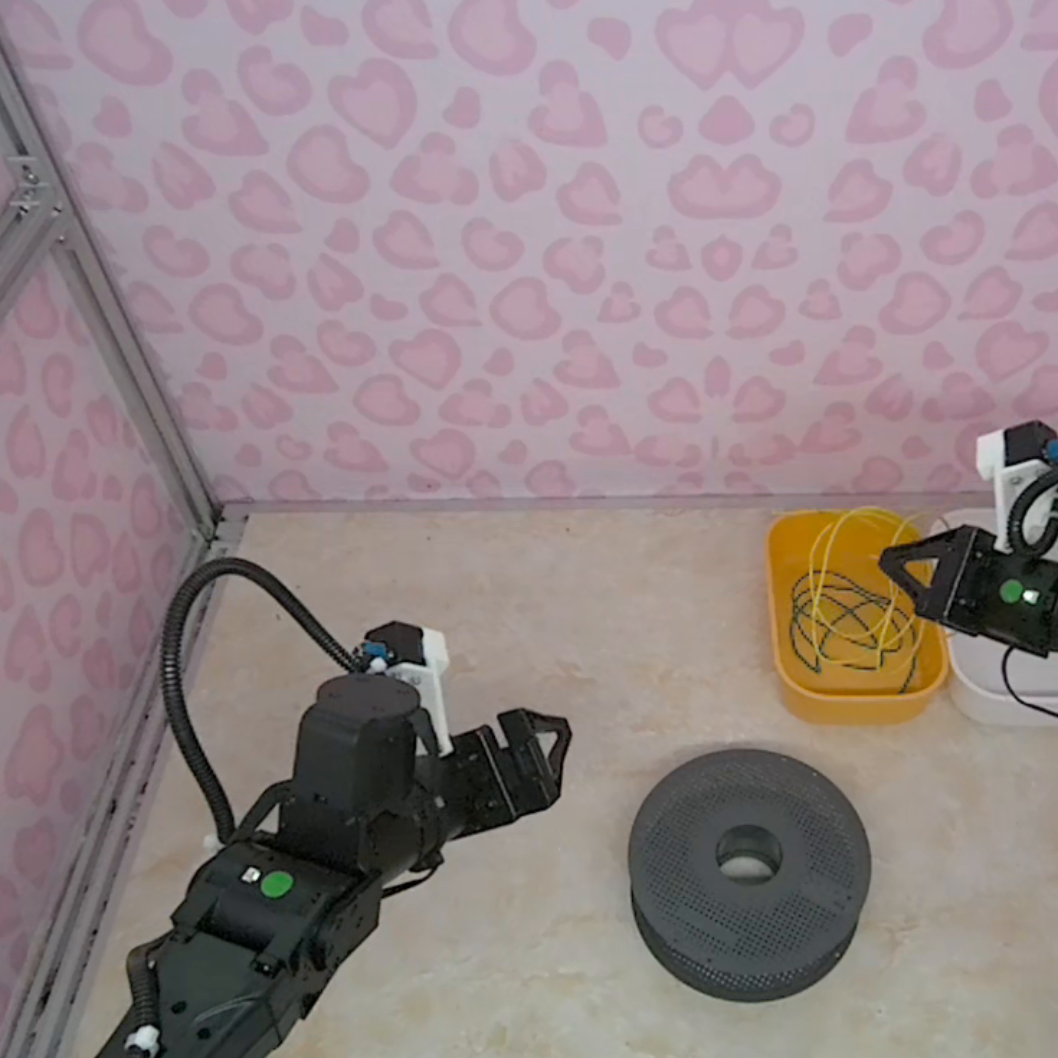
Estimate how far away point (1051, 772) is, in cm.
100.9
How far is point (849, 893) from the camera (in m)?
0.86
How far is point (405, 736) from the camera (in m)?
0.59
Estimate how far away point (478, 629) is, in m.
1.13
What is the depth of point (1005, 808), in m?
0.99
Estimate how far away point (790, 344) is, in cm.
111.1
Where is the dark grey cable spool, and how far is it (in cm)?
(770, 940), 83.7 cm
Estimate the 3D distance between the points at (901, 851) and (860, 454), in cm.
46.6
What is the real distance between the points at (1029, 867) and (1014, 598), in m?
0.37
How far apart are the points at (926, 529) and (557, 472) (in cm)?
41.8
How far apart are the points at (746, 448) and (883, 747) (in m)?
0.38
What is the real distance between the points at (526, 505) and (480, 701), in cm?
28.2
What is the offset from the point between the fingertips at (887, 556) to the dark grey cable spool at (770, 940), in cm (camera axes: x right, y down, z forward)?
-8.2, 29.7, 4.0
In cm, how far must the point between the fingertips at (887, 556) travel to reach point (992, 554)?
10.4
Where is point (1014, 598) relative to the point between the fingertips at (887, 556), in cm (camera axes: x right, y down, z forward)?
5.7, 3.1, -11.4
